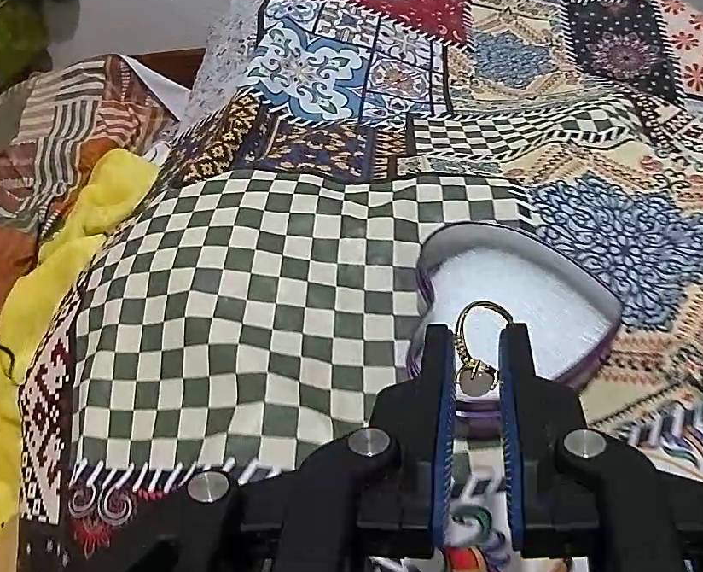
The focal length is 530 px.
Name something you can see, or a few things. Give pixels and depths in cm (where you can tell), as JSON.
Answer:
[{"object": "thin gold chain", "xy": [475, 356]}, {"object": "heart-shaped box", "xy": [522, 283], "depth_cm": 24.5}, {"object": "patchwork quilt", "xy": [275, 275], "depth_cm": 26.8}]

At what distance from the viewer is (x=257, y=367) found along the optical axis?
0.229 meters

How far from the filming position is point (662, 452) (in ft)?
0.561

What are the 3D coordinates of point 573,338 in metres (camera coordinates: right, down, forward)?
(0.095, 0.025, 0.214)

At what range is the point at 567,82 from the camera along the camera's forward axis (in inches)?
19.72

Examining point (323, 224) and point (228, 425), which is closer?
point (228, 425)

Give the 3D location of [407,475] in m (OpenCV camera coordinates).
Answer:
(0.008, 0.031, 0.081)

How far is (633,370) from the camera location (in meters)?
0.216

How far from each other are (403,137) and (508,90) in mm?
184

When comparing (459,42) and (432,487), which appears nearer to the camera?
(432,487)

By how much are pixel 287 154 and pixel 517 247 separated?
0.177 meters

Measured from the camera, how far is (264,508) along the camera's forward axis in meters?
0.077

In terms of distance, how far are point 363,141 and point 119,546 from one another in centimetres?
37.0

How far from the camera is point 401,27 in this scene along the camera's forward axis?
21.36 inches

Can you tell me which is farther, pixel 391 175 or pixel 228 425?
pixel 391 175

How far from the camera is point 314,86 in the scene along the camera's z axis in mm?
461

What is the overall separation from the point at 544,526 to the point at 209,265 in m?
0.228

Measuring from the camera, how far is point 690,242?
0.260 meters
